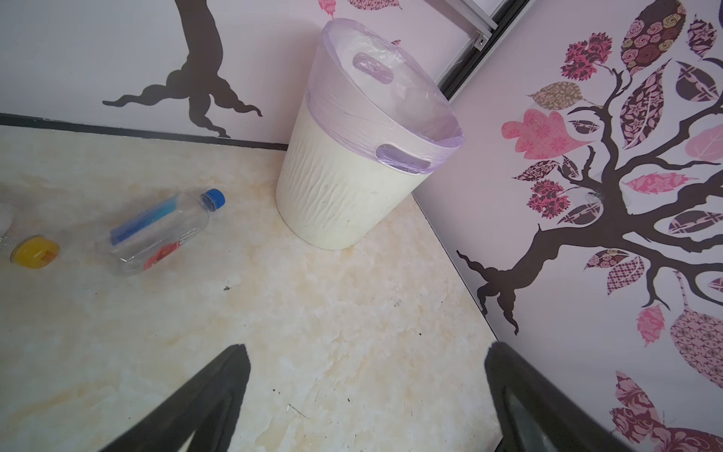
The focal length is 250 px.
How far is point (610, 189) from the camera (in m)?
0.53
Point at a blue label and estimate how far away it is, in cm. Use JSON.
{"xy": [156, 212], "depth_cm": 36.1}
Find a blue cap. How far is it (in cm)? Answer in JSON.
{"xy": [214, 195], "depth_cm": 41.4}
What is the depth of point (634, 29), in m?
0.48
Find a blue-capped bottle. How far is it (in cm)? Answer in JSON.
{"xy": [141, 240], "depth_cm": 35.7}
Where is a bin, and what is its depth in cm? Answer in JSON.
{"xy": [377, 132], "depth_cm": 31.4}
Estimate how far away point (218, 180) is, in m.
0.48
